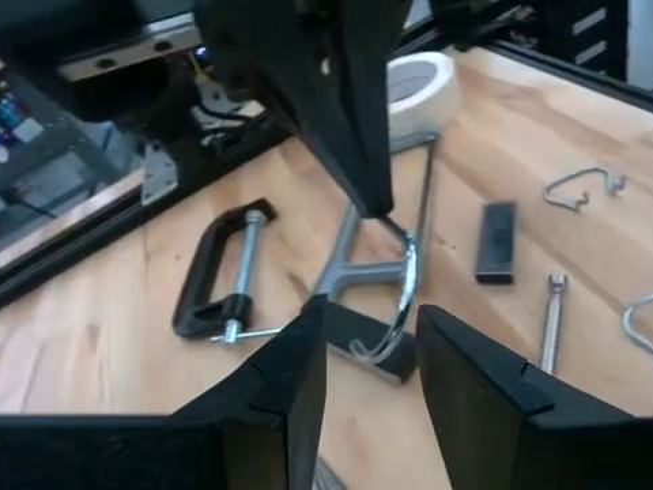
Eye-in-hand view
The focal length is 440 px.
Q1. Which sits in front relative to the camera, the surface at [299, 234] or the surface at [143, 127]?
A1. The surface at [299, 234].

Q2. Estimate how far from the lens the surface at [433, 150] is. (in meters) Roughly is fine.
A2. 0.41 m.

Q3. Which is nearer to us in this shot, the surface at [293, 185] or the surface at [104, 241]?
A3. The surface at [293, 185].

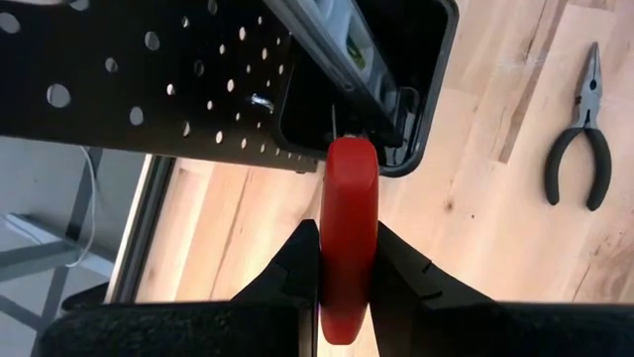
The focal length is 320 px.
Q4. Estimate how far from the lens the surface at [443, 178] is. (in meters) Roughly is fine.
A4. 0.34 m.

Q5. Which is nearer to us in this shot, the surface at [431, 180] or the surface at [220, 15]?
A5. The surface at [220, 15].

